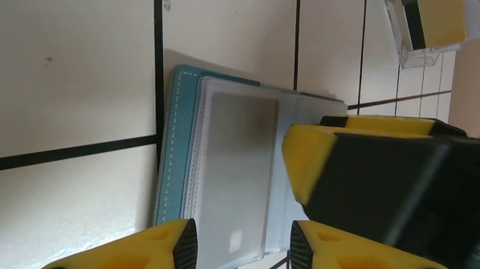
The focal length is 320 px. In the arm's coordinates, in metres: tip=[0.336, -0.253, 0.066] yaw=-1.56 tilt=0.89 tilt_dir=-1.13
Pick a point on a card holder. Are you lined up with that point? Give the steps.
Card holder: at (186, 166)
Where the gripper would land, going straight down: (141, 190)
Error right in the picture: about 0.017 m
Error up in the picture: about 0.008 m
Picture right, in the arm's axes = (cos(yaw), sin(yaw)) = (cos(-1.56), sin(-1.56)) = (0.011, -1.000)
Picture up, in the arm's axes = (-sin(yaw), cos(yaw)) = (1.000, 0.011)
Move = error right * picture right + error up * picture up = 0.017 * (0.011, -1.000) + 0.008 * (1.000, 0.011) = (0.008, -0.017) m
Goal = tip + move = (0.336, -0.253) + (0.008, -0.017) = (0.344, -0.270) m
Length of the move = sqrt(0.008^2 + (-0.017)^2) = 0.019 m
Lined up (within 0.02 m)? 0.019 < 0.02, so yes
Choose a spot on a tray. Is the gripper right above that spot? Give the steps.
Tray: at (418, 59)
Where the gripper would land, going straight down: (141, 190)
Error right in the picture: about 0.319 m
Error up in the picture: about 0.066 m
Picture right, in the arm's axes = (cos(yaw), sin(yaw)) = (cos(-1.56), sin(-1.56)) = (0.011, -1.000)
Picture up, in the arm's axes = (-sin(yaw), cos(yaw)) = (1.000, 0.011)
Move = error right * picture right + error up * picture up = 0.319 * (0.011, -1.000) + 0.066 * (1.000, 0.011) = (0.070, -0.318) m
Goal = tip + move = (0.336, -0.253) + (0.070, -0.318) = (0.406, -0.571) m
Length of the move = sqrt(0.070^2 + (-0.318)^2) = 0.326 m
Lined up (within 0.02 m)? 0.326 >= 0.02, so no
